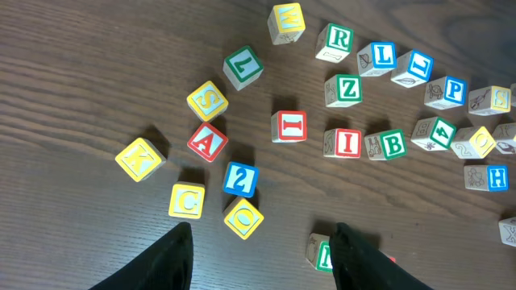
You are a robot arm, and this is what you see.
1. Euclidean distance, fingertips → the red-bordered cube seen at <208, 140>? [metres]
roughly 0.167 metres
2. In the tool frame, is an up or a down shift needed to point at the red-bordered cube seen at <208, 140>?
down
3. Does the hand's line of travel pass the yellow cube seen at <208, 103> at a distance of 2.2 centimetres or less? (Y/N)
N
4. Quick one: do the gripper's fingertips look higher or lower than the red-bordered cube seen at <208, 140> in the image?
lower
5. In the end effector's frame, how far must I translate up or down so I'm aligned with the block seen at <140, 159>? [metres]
down 0.044 metres
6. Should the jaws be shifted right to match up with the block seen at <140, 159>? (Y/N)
N
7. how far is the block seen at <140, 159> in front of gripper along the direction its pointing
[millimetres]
roughly 136 millimetres
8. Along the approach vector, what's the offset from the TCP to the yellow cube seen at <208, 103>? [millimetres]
roughly 174 millimetres
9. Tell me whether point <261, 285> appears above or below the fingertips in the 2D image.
below
